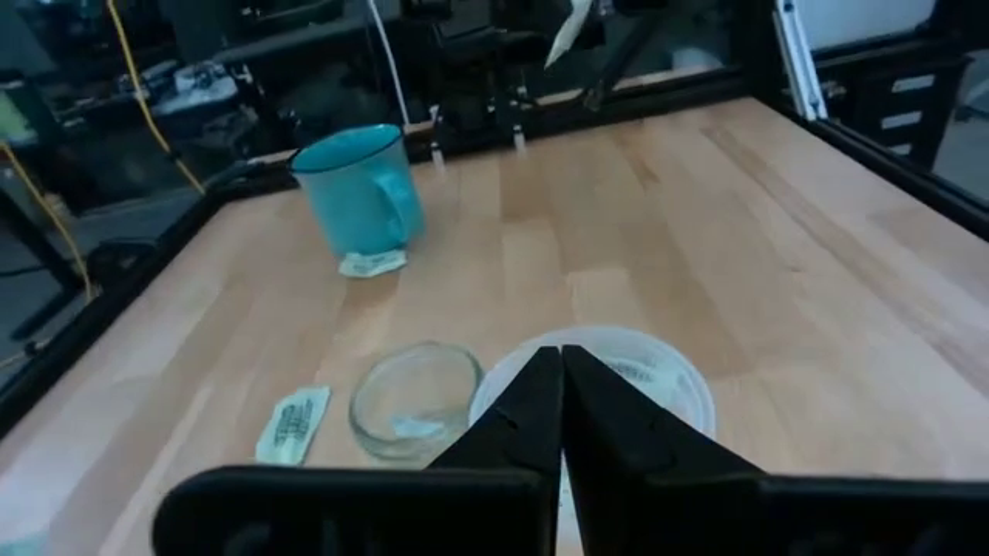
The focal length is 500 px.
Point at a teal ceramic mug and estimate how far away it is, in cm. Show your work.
Pixel: (351, 172)
Opposite edges: (311, 205), (412, 179)
Size in pixels = √((412 − 311)² + (205 − 179)²) = 104 px
Actual size ≈ 9.5 cm
Distance from the camera = focal length × actual size / size in pixels = 500 × 9.5 / 104 = 45.7 cm
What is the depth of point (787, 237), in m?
0.381
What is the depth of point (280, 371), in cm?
36.7
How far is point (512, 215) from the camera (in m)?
0.493
